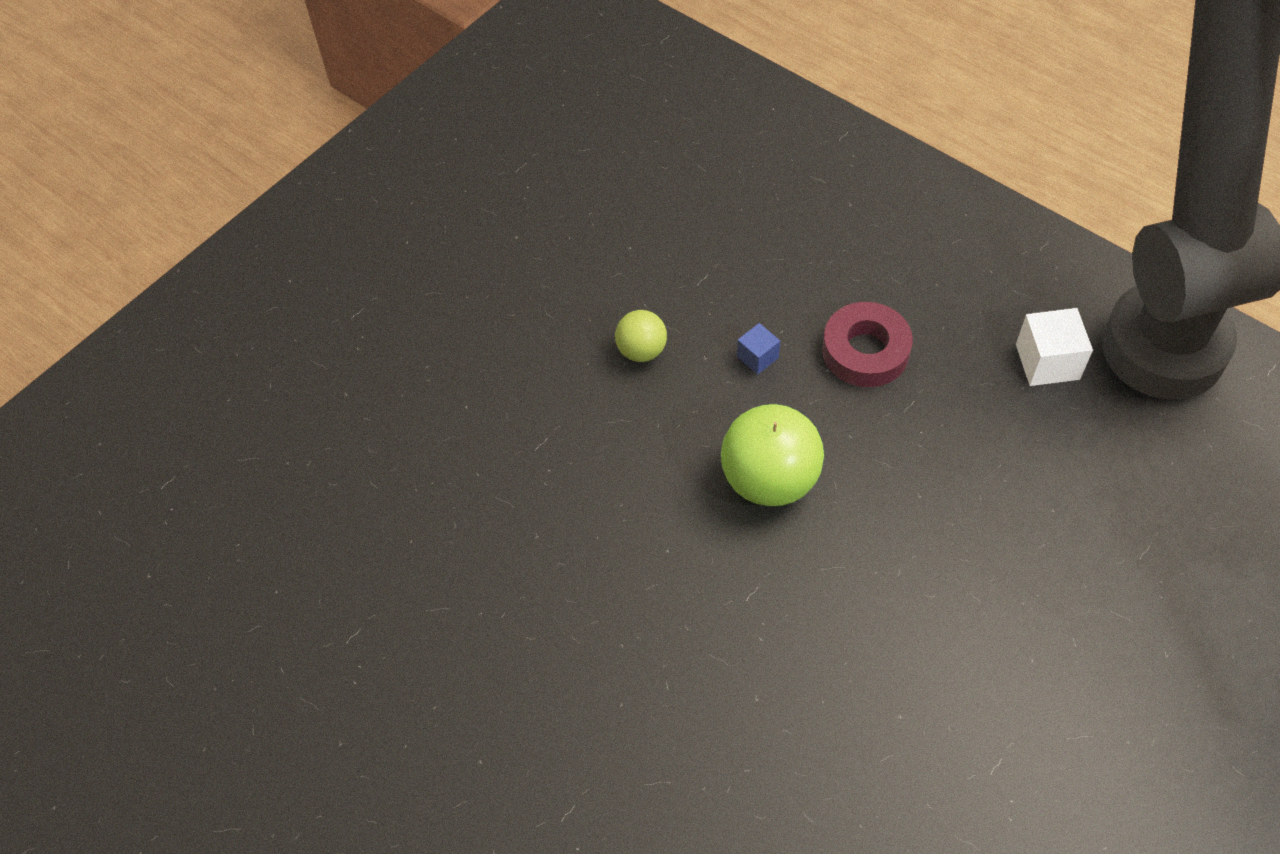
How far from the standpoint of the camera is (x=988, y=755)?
0.90 meters

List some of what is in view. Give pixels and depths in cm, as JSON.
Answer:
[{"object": "cube", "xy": [758, 348], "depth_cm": 104.5}]

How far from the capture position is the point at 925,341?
1072 mm

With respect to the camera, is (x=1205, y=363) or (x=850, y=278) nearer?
(x=1205, y=363)

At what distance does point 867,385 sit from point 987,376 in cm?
9.3

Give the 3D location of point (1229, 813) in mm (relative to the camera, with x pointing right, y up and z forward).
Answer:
(375, -246, 873)

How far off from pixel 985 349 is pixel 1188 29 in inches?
67.63

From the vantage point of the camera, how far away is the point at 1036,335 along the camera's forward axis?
1024mm

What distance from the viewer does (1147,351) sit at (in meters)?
1.02

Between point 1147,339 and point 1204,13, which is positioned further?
point 1147,339

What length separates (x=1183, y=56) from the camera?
244.4 centimetres

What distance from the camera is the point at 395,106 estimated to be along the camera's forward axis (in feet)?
4.01

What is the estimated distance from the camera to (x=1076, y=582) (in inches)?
37.81

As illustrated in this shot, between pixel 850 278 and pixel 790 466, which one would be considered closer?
pixel 790 466

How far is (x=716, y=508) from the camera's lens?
39.37 inches

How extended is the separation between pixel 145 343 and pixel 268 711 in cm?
33.9

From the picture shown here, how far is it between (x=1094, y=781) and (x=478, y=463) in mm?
481

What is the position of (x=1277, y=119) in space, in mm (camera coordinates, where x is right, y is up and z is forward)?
(1095, 528, 2358)
